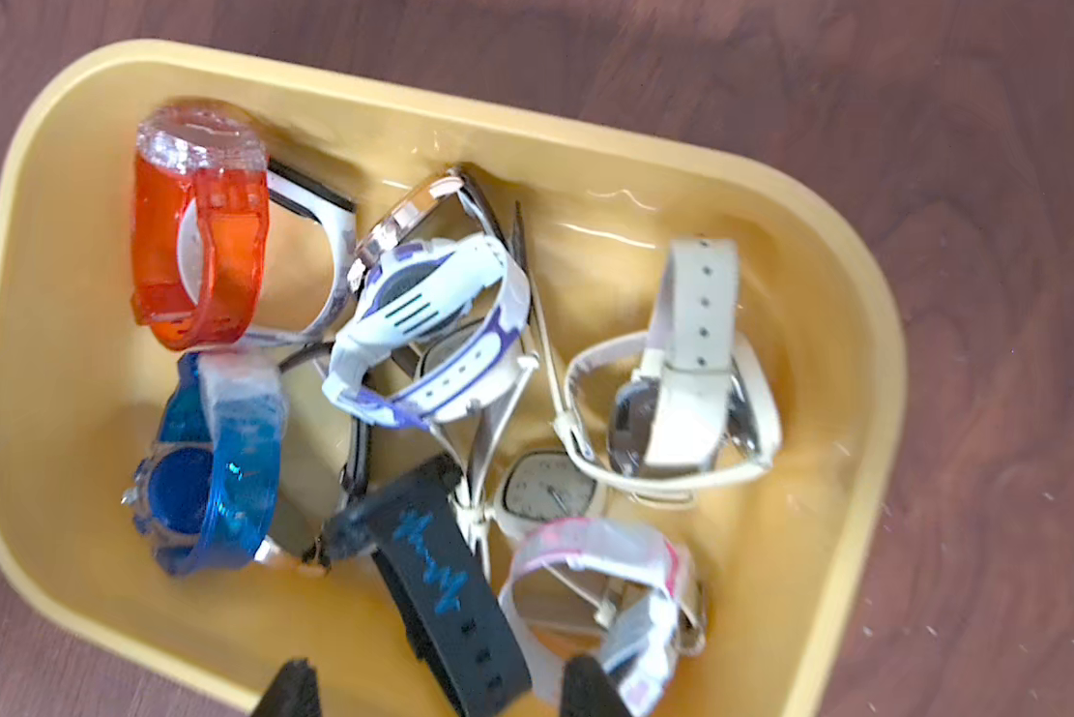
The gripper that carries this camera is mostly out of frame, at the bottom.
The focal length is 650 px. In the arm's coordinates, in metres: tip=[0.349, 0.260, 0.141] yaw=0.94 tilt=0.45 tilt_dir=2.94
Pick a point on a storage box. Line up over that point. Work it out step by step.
Storage box: at (73, 373)
Where the gripper would land: (523, 485)
Gap right in the image ≈ -0.156 m
Gap up in the image ≈ 0.029 m
Image right, in the arm's axes = (cos(yaw), sin(yaw)) = (cos(0.94), sin(0.94)) = (0.590, 0.808)
Image up, in the arm's axes = (-sin(yaw), cos(yaw)) = (-0.808, 0.590)
Move = gap right × image right + gap up × image up = -0.156 × (0.590, 0.808) + 0.029 × (-0.808, 0.590) = (-0.115, -0.109) m
Target = tip + move = (0.349, 0.260) + (-0.115, -0.109) = (0.234, 0.151) m
Length of the move = √((-0.115)² + (-0.109)²) = 0.158 m
Already lined up (within 0.02 m)? 0.158 ≥ 0.02, so no
